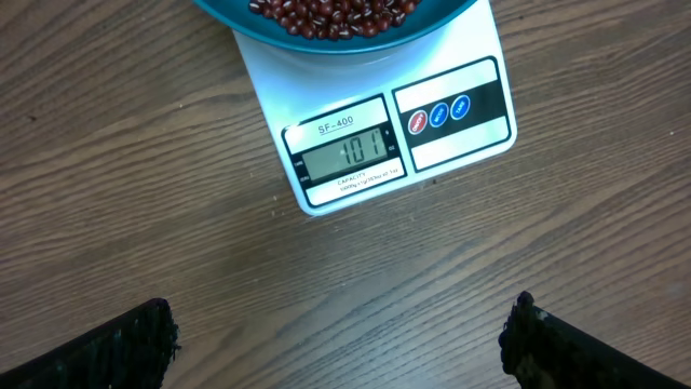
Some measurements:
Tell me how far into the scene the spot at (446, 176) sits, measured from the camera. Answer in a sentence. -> The spot at (446, 176) appears at a camera distance of 25.0 cm.
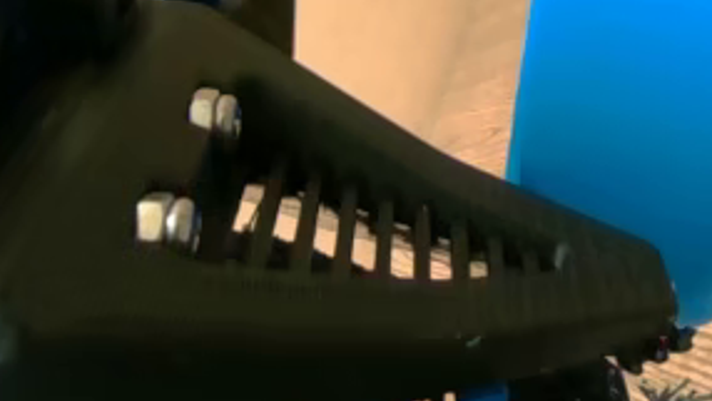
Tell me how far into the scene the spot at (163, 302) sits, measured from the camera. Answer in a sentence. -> The spot at (163, 302) appears at a camera distance of 7.3 cm.
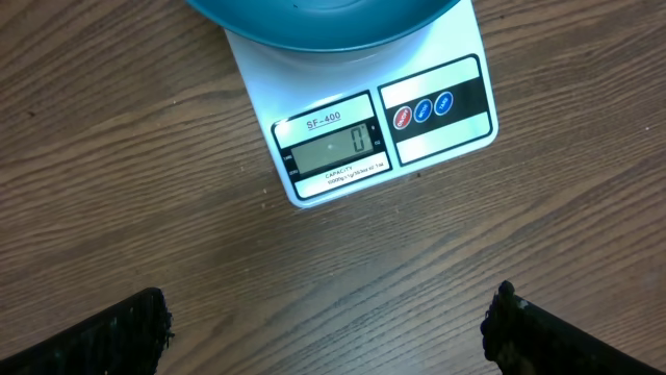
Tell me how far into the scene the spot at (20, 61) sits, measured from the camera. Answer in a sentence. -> The spot at (20, 61) appears at a camera distance of 22.6 cm.
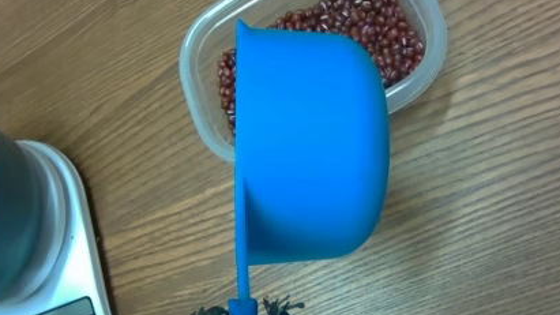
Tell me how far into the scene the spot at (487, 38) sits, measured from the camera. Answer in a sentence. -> The spot at (487, 38) appears at a camera distance of 31.1 cm.
